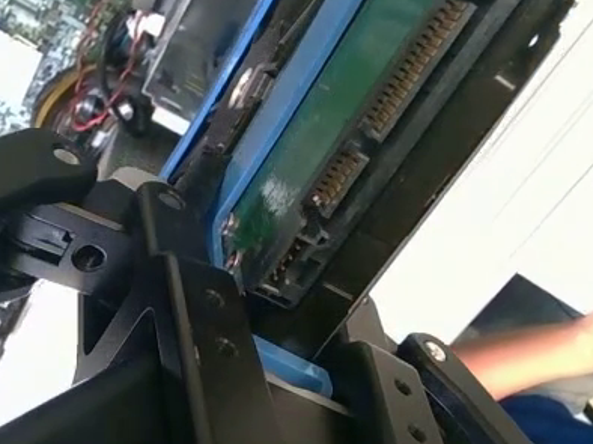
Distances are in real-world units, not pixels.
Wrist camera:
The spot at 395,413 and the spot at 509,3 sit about 6 centimeters from each other.
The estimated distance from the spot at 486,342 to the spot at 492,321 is 6 centimeters.
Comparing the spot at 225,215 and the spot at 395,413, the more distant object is the spot at 225,215.
